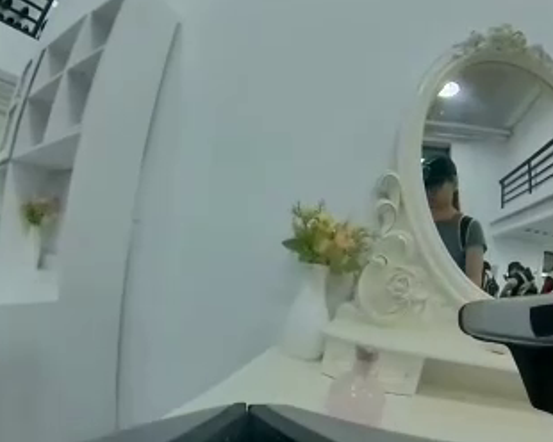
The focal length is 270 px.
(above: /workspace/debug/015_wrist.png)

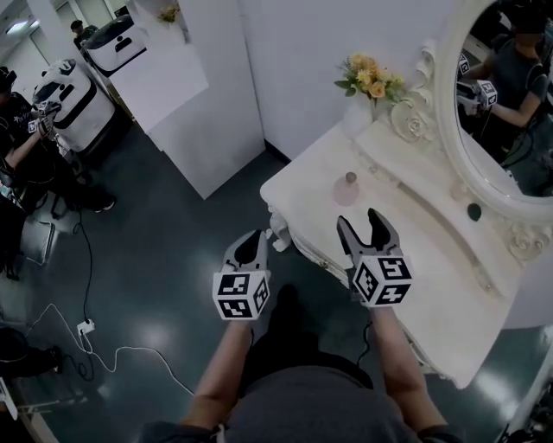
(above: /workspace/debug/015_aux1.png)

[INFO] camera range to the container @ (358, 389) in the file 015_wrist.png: 11 inches
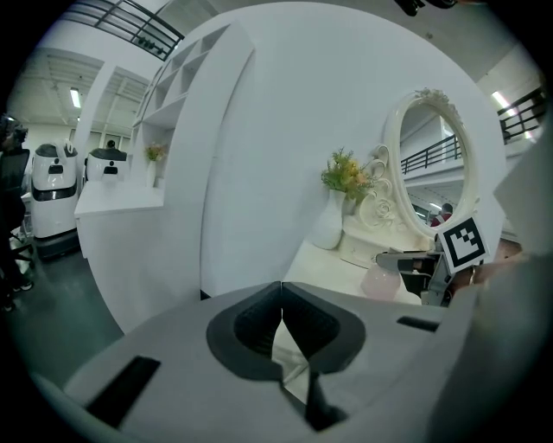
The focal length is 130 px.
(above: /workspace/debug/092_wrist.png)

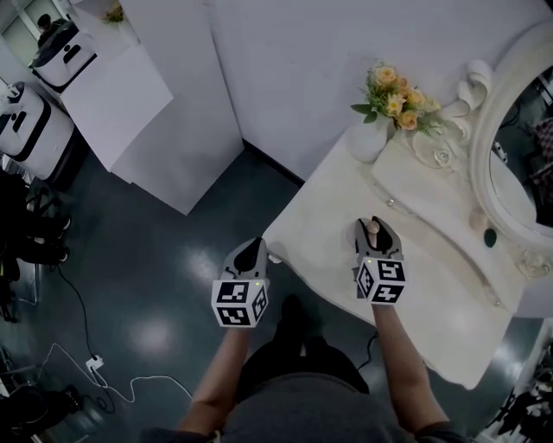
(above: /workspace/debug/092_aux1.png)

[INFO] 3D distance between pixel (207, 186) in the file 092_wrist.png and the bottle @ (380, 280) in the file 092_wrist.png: 32 inches
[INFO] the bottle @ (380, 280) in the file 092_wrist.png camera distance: 8 inches
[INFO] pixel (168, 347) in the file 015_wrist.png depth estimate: 28 inches
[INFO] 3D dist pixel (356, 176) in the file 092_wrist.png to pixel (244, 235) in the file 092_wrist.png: 21 inches
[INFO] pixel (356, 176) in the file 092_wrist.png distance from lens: 14 inches
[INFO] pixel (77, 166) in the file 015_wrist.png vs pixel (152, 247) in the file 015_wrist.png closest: pixel (77, 166) in the file 015_wrist.png
